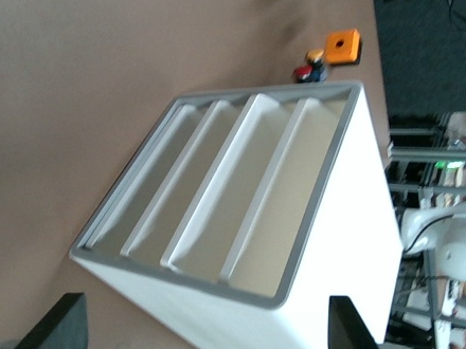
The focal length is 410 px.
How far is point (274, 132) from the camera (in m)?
0.529
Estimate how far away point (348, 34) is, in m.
1.076
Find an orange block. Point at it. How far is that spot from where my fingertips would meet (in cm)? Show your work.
Where the fingertips would meet: pixel (207, 318), depth ≈ 16.4 cm
Orange block: pixel (343, 44), depth ≈ 107.7 cm
Forward = object depth − fingertip depth = 107.7 − 16.4 = 91.3 cm
Right of the fingertips ≈ 30.1 cm
Down from the fingertips ≈ -37.4 cm
Total distance = √(forward² + right² + down²) = √(91.3² + 30.1² + (-37.4)²) = 103.2 cm
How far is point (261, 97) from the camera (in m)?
0.531
